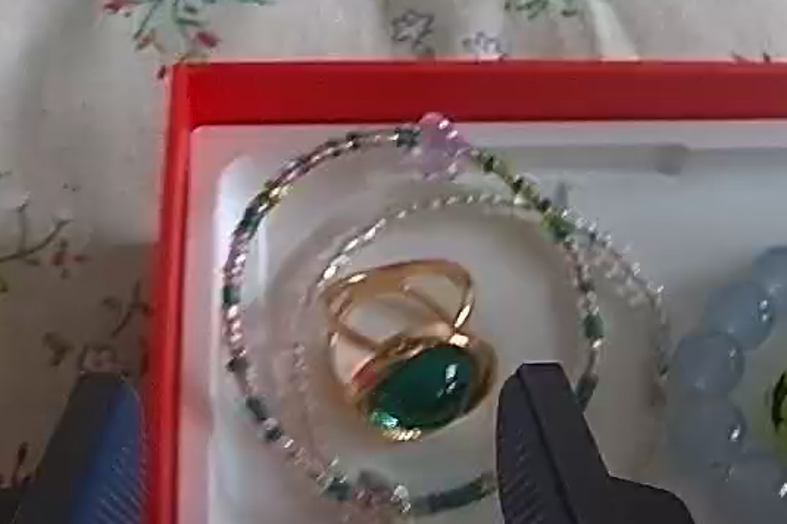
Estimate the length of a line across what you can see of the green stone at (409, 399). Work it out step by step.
Real size ≈ 1.8 cm
Edge pixels: (369, 420), (479, 364)
Size in the image = √((479 − 369)² + (420 − 364)²) = 123 px
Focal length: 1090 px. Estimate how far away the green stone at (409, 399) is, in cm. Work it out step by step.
Distance from the camera = focal length × real size ÷ size in the image = 1090 × 1.8 ÷ 123 = 16.0 cm
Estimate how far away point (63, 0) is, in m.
0.244
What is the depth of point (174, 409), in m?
0.145
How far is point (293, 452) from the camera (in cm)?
15.1
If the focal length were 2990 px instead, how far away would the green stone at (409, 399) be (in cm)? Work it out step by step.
Distance from the camera = focal length × real size ÷ size in the image = 2990 × 1.8 ÷ 123 = 43.8 cm
